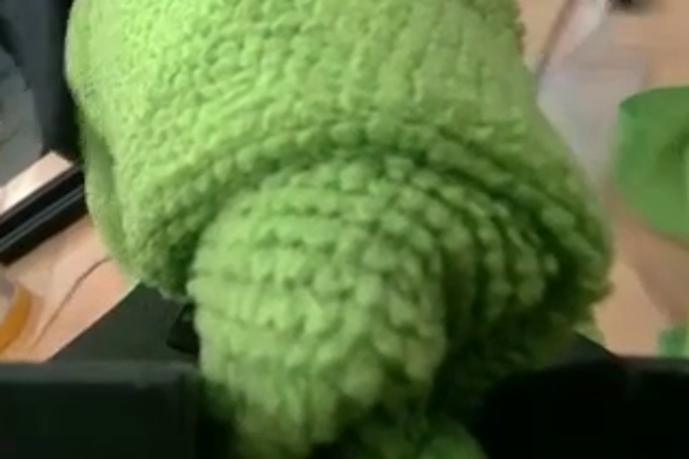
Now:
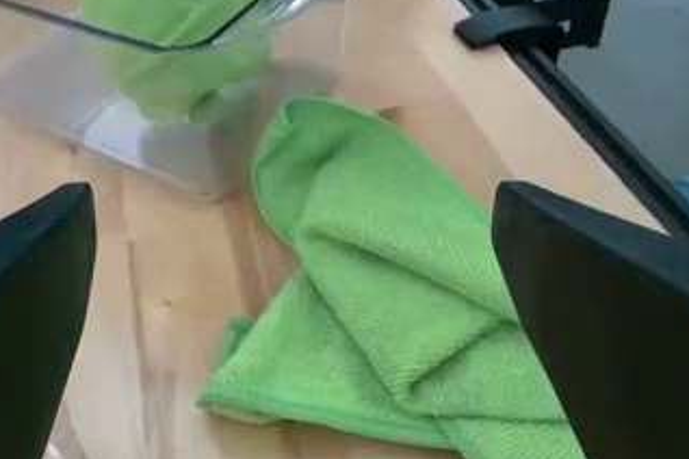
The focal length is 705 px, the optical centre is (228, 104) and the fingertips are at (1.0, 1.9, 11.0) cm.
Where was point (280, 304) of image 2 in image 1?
out of view
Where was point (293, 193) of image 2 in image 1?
[669, 191]
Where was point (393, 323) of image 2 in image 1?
out of view
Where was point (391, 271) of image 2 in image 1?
out of view
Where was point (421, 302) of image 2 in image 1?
out of view
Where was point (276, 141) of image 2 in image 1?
[624, 148]
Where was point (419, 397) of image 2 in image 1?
out of view
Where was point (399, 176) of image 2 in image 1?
out of view
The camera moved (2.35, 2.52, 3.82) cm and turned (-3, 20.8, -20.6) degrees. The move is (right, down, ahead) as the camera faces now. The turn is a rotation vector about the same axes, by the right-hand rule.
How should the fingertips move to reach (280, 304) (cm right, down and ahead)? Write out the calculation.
Match in image 1: out of view, so can't triangulate
Depth by eye ≈ 27.8 cm
Right of the camera = (x - centre x) * depth / focal length = (280 - 228) * 27.8 / 705 = 2.1 cm
Down from the camera = (y - centre y) * depth / focal length = (304 - 104) * 27.8 / 705 = 7.9 cm
Offset = (right, down, depth) - fingertips = (2.1, 7.9, 27.8) - (1.0, 1.9, 11.0) = (1.1, 6.0, 16.8) cm
Between the fingers? no
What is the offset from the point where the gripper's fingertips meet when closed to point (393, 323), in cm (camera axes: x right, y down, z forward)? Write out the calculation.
Match in image 1: out of view, so can't triangulate
Depth by eye ≈ 24.9 cm
Right of the camera = (x - centre x) * depth / focal length = (393 - 228) * 24.9 / 705 = 5.8 cm
Down from the camera = (y - centre y) * depth / focal length = (323 - 104) * 24.9 / 705 = 7.7 cm
Offset = (right, down, depth) - fingertips = (5.8, 7.7, 24.9) - (1.0, 1.9, 11.0) = (4.8, 5.8, 13.9) cm
Between the fingers? no
